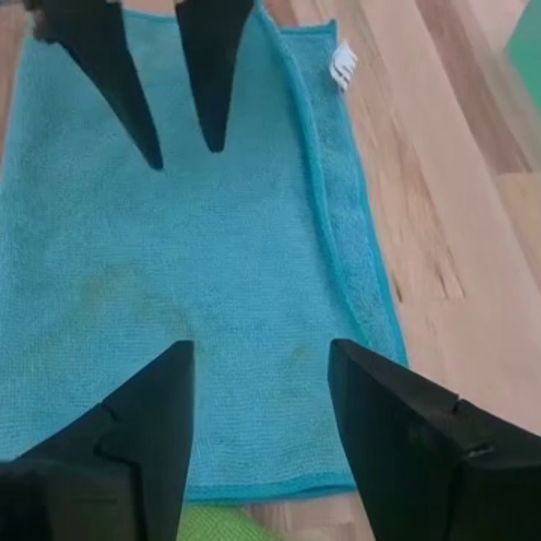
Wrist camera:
How far ahead of the fingertips is the small white tag seen at x=341, y=65, measured along the gripper's pointing direction, in cm?
25.3
Camera frame question: should the TCP go up or down to point at the small white tag seen at x=341, y=65?
up
What left-right shift would put the TCP in line with the small white tag seen at x=341, y=65, in cm?
7.3 right
